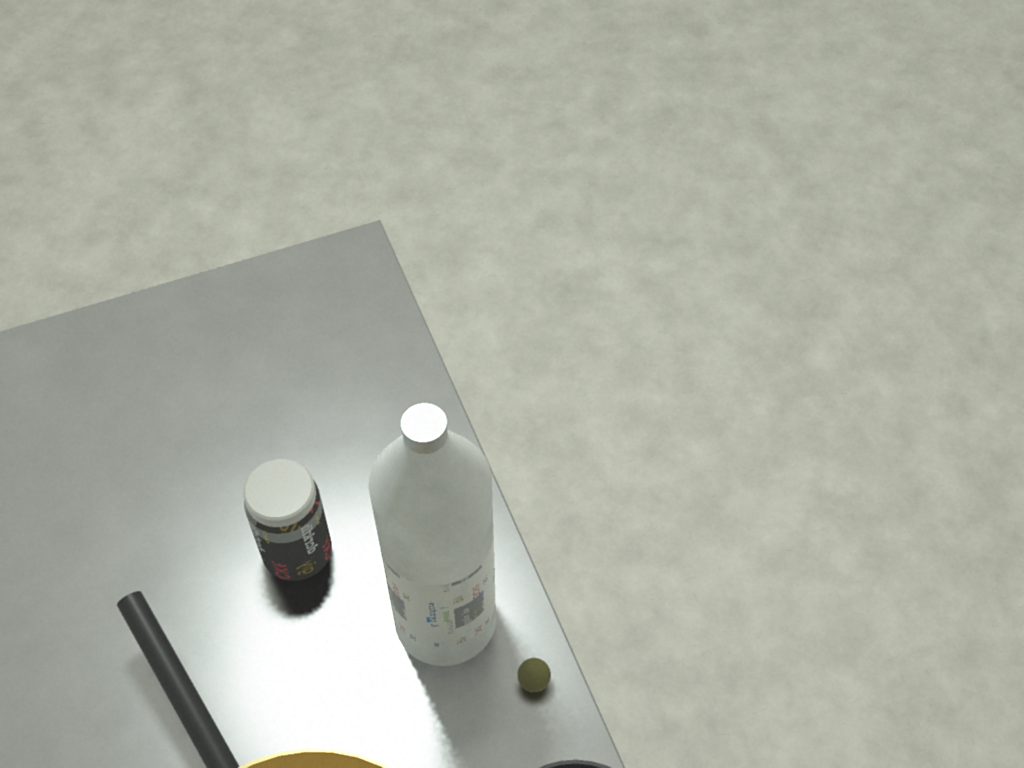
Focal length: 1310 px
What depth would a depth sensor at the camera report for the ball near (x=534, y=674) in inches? 42.1 inches
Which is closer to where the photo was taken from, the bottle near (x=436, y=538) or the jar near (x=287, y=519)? the bottle
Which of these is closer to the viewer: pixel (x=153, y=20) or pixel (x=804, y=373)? pixel (x=804, y=373)
